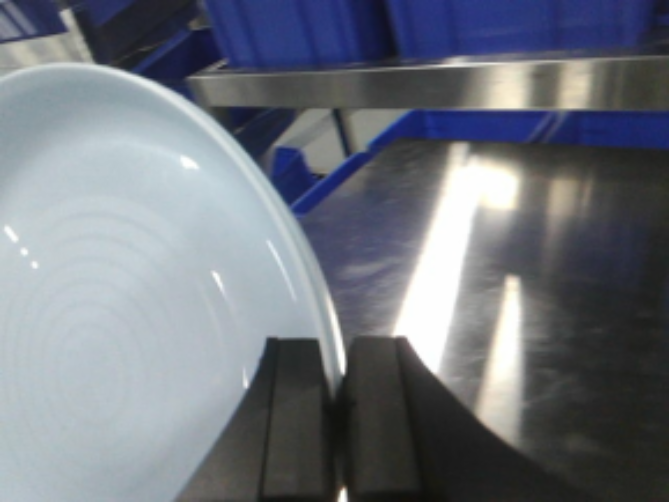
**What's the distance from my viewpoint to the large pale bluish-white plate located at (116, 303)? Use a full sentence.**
The z-distance from the camera to the large pale bluish-white plate located at (116, 303) is 6.2 inches.

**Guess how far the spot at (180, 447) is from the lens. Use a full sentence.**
The estimated depth of the spot at (180, 447) from the camera is 5.9 inches.

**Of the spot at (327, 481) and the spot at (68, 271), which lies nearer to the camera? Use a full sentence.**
From the camera's viewpoint, the closer of the spot at (327, 481) and the spot at (68, 271) is the spot at (327, 481).

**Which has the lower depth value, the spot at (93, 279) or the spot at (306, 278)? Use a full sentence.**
Depth-wise, of the spot at (93, 279) and the spot at (306, 278), the nearer is the spot at (306, 278).

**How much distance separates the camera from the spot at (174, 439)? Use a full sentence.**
The z-distance from the camera to the spot at (174, 439) is 5.9 inches.

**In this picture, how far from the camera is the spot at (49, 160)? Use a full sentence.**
Looking through the camera, the spot at (49, 160) is about 6.3 inches away.

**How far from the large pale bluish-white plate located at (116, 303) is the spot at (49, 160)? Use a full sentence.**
The spot at (49, 160) and the large pale bluish-white plate located at (116, 303) are 1.9 inches apart.

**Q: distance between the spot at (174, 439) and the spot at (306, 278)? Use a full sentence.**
Measured point to point, the spot at (174, 439) and the spot at (306, 278) are 2.9 inches apart.

